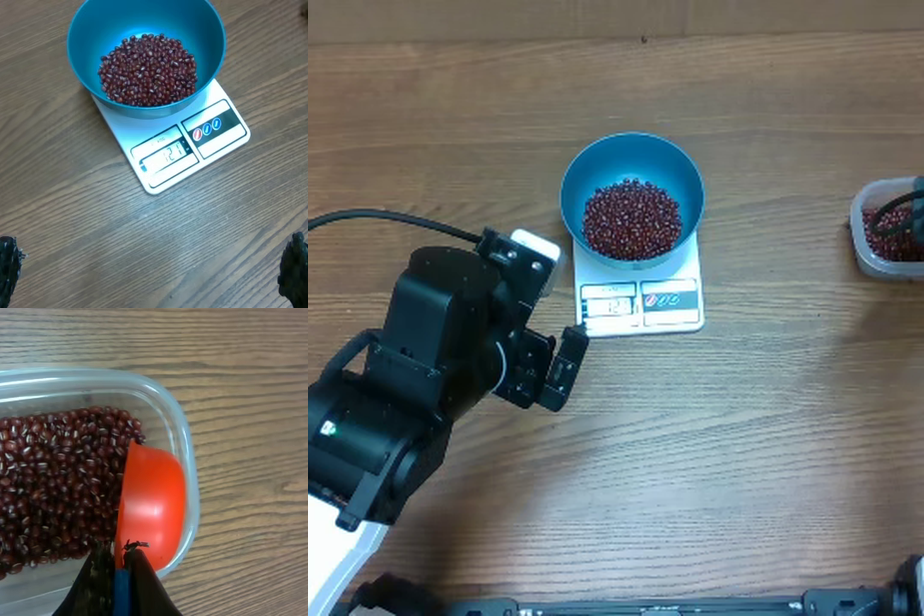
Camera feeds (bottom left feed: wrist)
Where do I need to move, side to side and up and down, to be pointing at the orange scoop seen at 154,501? Reply in plain English.
Answer:
The offset is 12 mm right and 8 mm up.
how much further does the gripper need to advance to be level with the orange scoop seen at 154,501
Reply in plain English.
Answer:
The orange scoop seen at 154,501 is 26 mm ahead.
